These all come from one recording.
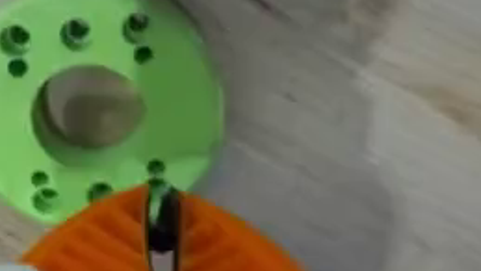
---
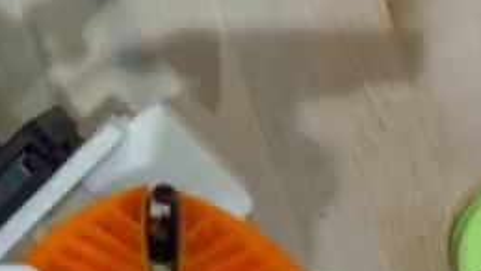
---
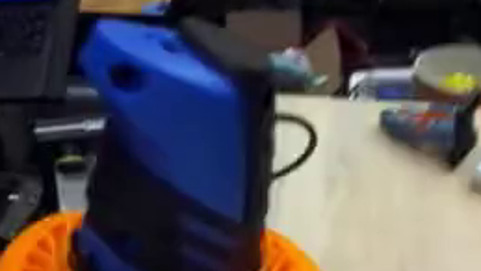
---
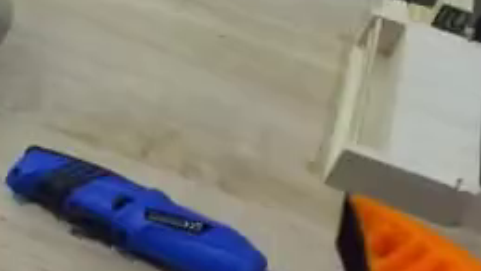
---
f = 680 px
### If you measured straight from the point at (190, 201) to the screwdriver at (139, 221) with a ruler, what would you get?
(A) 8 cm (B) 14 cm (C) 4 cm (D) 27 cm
A

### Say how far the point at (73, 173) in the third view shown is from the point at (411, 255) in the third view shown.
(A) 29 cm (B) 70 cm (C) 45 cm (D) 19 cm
C

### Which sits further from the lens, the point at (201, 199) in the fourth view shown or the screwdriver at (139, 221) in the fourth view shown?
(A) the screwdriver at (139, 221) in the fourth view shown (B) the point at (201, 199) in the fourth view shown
B

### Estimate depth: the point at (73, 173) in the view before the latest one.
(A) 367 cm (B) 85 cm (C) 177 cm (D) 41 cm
D

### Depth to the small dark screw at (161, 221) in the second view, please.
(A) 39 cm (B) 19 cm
B

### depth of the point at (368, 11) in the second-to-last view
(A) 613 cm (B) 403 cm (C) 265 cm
C

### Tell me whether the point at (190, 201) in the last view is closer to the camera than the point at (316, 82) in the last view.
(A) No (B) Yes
B

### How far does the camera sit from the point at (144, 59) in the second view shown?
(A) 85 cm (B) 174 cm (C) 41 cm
C

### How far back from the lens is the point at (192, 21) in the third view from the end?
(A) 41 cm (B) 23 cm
A

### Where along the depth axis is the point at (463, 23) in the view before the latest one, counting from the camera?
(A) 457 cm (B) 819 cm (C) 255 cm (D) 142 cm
C

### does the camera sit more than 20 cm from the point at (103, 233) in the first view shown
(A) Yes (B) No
B

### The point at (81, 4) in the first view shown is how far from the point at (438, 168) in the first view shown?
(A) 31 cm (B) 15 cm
B

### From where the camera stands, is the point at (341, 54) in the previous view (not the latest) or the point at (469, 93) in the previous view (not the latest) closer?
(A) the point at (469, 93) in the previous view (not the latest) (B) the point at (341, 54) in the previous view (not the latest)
A

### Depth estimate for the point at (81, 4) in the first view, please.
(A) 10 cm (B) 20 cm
B

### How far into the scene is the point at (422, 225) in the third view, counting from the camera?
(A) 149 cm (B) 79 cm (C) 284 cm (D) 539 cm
B

